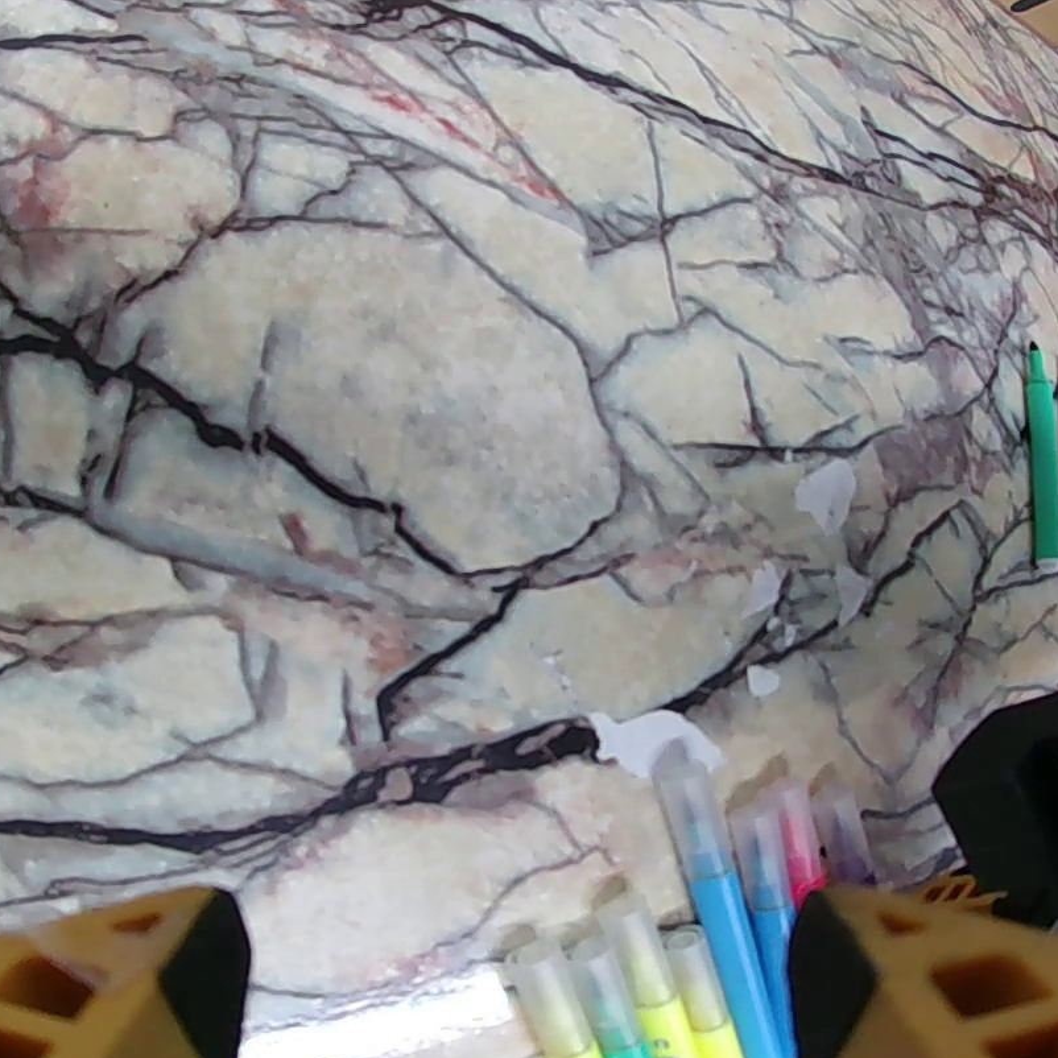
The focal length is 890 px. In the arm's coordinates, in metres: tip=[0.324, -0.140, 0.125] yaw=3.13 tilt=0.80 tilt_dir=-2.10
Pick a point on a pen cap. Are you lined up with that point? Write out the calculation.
Pen cap: pixel (537, 970)
Spot straight below the gripper: (249, 786)
Offset right in the image ≈ 0.075 m
Offset up in the image ≈ -0.054 m
Image right, in the arm's axes = (cos(yaw), sin(yaw)) = (cos(3.13), sin(3.13)) = (-1.000, 0.012)
Image up, in the arm's axes = (-sin(yaw), cos(yaw)) = (-0.012, -1.000)
Move = offset right × image right + offset up × image up = 0.075 × (-1.000, 0.012) + (-0.054) × (-0.012, -1.000) = (-0.074, 0.055) m
Target = tip + move = (0.324, -0.140) + (-0.074, 0.055) = (0.250, -0.085) m
Length of the move = √((-0.074)² + 0.055²) = 0.092 m
Lined up (within 0.02 m)? 0.092 ≥ 0.02, so no
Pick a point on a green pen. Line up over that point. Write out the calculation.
Green pen: pixel (1041, 397)
Spot straight below the gripper: (249, 786)
Offset right in the image ≈ 0.376 m
Offset up in the image ≈ 0.154 m
Image right, in the arm's axes = (cos(yaw), sin(yaw)) = (cos(3.13), sin(3.13)) = (-1.000, 0.012)
Image up, in the arm's axes = (-sin(yaw), cos(yaw)) = (-0.012, -1.000)
Move = offset right × image right + offset up × image up = 0.376 × (-1.000, 0.012) + 0.154 × (-0.012, -1.000) = (-0.378, -0.149) m
Target = tip + move = (0.324, -0.140) + (-0.378, -0.149) = (-0.054, -0.289) m
Length of the move = √((-0.378)² + (-0.149)²) = 0.406 m
Lined up to begin with (within 0.02 m)? 0.406 ≥ 0.02, so no
